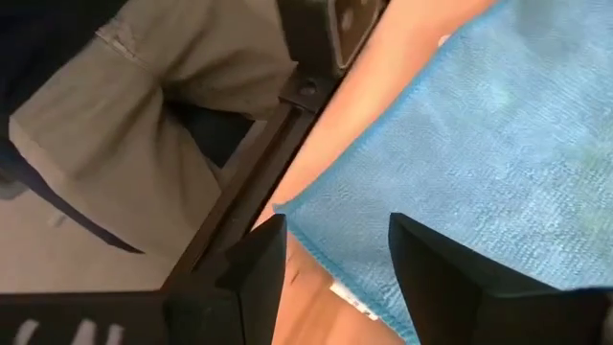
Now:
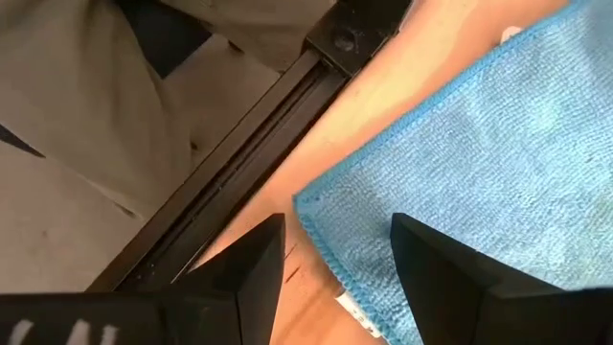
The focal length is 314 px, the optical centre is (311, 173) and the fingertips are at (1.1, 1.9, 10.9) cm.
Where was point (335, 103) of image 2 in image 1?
[310, 135]
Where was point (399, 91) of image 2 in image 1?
[361, 112]
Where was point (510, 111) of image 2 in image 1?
[463, 100]
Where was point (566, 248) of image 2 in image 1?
[560, 208]
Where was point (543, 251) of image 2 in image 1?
[534, 215]
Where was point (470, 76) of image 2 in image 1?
[418, 82]
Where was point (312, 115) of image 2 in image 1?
[293, 149]
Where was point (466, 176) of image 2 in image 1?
[434, 164]
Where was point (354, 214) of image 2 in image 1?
[336, 215]
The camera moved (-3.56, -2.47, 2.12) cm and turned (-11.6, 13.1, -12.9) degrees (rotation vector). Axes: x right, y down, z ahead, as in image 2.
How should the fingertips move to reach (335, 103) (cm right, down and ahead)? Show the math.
Match in image 1: (310, 135)
Lens distortion: small
With the camera's turn undone = (310, 135) rotated by (11.6, -13.1, 12.9) degrees = (252, 59)
Shift in x = 252 − 335 = -83 px
Pixels from centre = 252 − 311 = -59 px
Depth = (focal length × move right − pixels from centre × move ahead) ÷ shift = (314 × (-3.56) − (-59) × 2.12) ÷ (-83) = (-1117.84 − (-125.08)) ÷ (-83) = -992.76 ÷ (-83) = 12.0 cm
Right of the camera = (x − centre x) × depth ÷ focal length = (335 − 311) × 12.0 ÷ 314 = 0.9 cm
Down from the camera = (y − centre y) × depth ÷ focal length = (103 − 173) × 12.0 ÷ 314 = -2.7 cm
From the fingertips = (right, down, depth) − fingertips = (0.9, -2.7, 12.0) − (1.1, 1.9, 10.9) = (-0.2, -4.6, 1.1) cm
Between the fingers? no
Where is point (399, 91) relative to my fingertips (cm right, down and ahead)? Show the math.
Match in image 1: (361, 112)
Lens distortion: small
With the camera's turn undone = (361, 112) rotated by (11.6, -13.1, 12.9) degrees = (310, 50)
Shift in x = 310 − 399 = -89 px
Pixels from centre = 310 − 311 = -1 px
Depth = (focal length × move right − pixels from centre × move ahead) ÷ shift = (314 × (-3.56) − (-1) × 2.12) ÷ (-89) = (-1117.84 − (-2.12)) ÷ (-89) = -1115.72 ÷ (-89) = 12.5 cm
Right of the camera = (x − centre x) × depth ÷ focal length = (399 − 311) × 12.5 ÷ 314 = 3.5 cm
Down from the camera = (y − centre y) × depth ÷ focal length = (91 − 173) × 12.5 ÷ 314 = -3.3 cm
From the fingertips = (right, down, depth) − fingertips = (3.5, -3.3, 12.5) − (1.1, 1.9, 10.9) = (2.4, -5.2, 1.6) cm
Between the fingers? no
